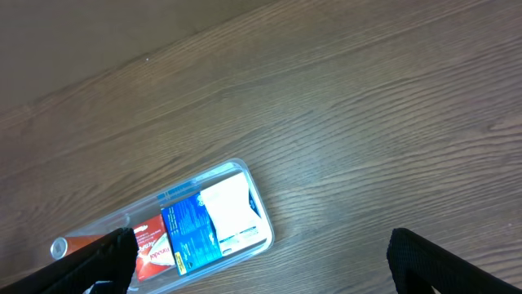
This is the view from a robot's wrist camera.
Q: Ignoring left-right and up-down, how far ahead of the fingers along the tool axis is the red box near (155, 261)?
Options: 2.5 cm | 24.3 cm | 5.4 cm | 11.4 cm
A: 24.3 cm
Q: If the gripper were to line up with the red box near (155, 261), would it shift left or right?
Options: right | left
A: left
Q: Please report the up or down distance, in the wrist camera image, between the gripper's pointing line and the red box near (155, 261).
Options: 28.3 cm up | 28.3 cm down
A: 28.3 cm down
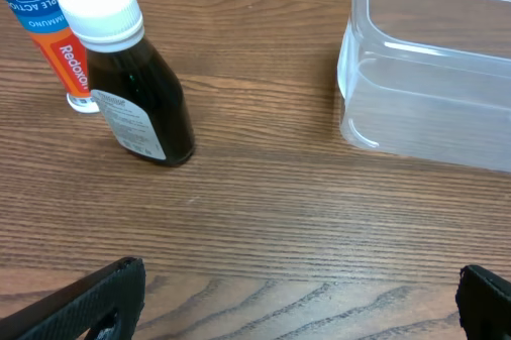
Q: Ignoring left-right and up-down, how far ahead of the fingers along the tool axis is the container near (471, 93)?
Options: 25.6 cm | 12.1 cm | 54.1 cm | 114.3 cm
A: 12.1 cm
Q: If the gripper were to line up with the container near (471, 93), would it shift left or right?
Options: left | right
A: right
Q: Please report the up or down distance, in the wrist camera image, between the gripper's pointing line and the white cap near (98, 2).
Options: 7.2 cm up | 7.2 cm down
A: 7.2 cm up
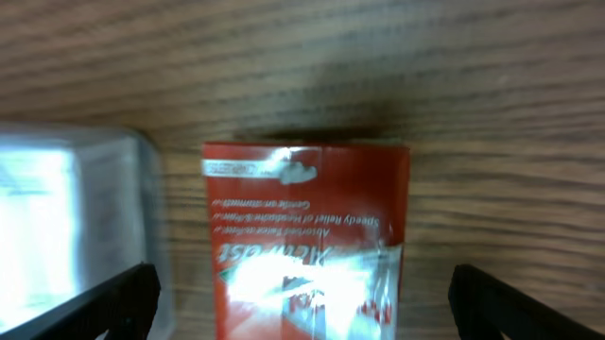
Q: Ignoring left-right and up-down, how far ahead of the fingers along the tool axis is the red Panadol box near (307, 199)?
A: 0.6 cm
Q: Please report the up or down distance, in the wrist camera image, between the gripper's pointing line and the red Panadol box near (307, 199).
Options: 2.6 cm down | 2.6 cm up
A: 2.6 cm up
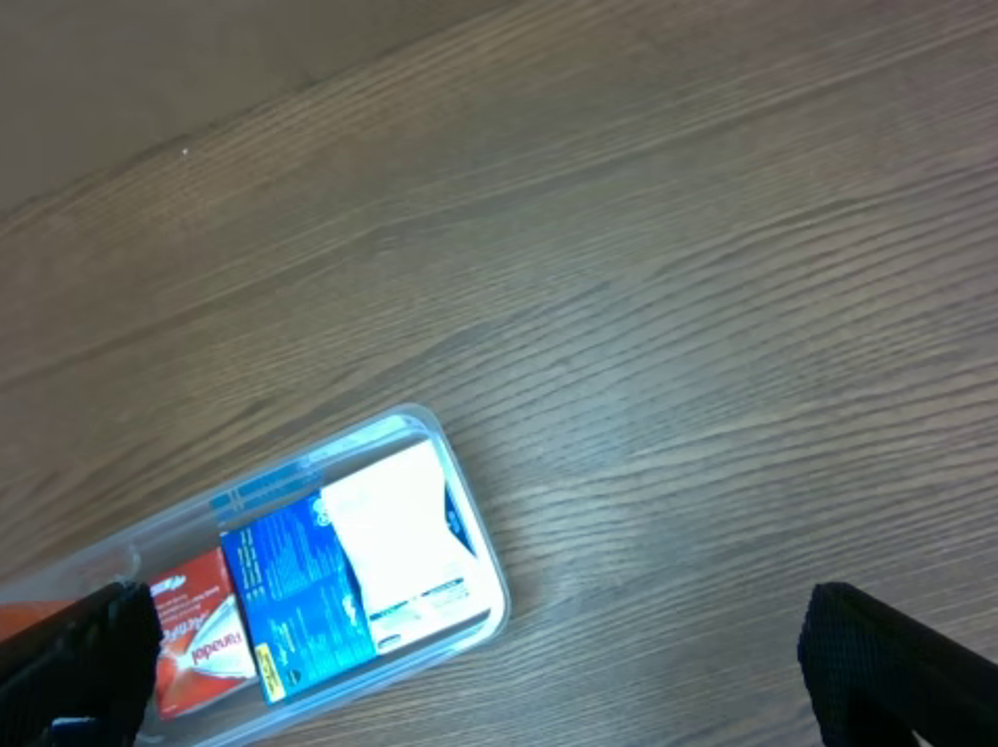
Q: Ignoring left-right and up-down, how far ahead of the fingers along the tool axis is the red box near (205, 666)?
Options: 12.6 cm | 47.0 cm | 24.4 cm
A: 24.4 cm
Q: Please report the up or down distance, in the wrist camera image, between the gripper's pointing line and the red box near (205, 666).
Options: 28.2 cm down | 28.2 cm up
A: 28.2 cm down
